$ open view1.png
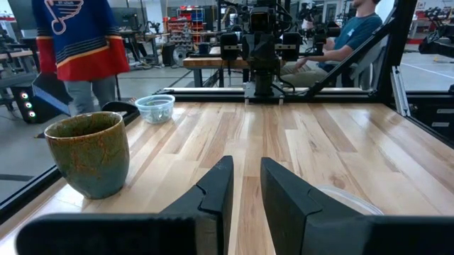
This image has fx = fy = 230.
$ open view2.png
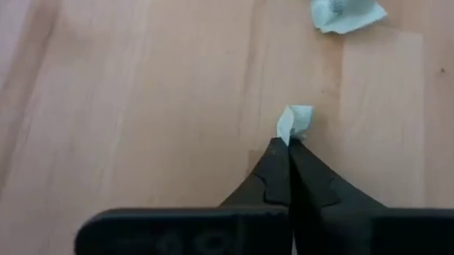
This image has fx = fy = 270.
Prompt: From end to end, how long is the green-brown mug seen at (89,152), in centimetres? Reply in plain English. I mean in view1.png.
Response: I'd put the green-brown mug seen at (89,152) at 13.6 cm.

